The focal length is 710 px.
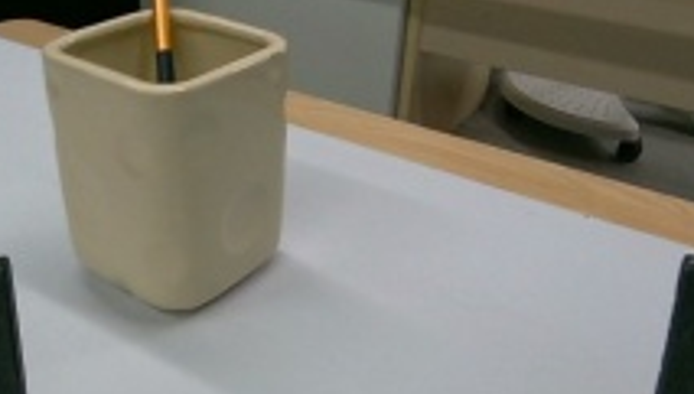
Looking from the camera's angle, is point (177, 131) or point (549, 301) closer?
point (177, 131)

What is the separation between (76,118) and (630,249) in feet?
0.913

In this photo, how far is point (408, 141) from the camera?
519 mm

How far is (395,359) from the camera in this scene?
287 mm

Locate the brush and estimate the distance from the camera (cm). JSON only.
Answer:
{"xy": [161, 1], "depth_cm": 30.5}

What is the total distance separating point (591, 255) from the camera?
36.8cm

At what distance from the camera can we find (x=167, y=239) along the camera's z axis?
273mm

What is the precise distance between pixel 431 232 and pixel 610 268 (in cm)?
8.8

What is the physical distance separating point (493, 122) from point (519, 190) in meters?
1.617

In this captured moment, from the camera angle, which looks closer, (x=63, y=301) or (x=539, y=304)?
(x=63, y=301)

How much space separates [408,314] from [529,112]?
171.4 cm

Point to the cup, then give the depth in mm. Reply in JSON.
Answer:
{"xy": [171, 154], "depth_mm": 255}

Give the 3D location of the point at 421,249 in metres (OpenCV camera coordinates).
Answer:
(0.037, 0.027, 0.361)

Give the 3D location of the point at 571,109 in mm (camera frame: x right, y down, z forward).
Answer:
(566, -221, 1877)

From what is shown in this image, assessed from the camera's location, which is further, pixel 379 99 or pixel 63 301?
pixel 379 99

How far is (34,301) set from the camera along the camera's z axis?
30.1 centimetres

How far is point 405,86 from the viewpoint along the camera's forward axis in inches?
62.61

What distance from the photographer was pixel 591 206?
453mm

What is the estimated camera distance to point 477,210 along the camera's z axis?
0.400 meters
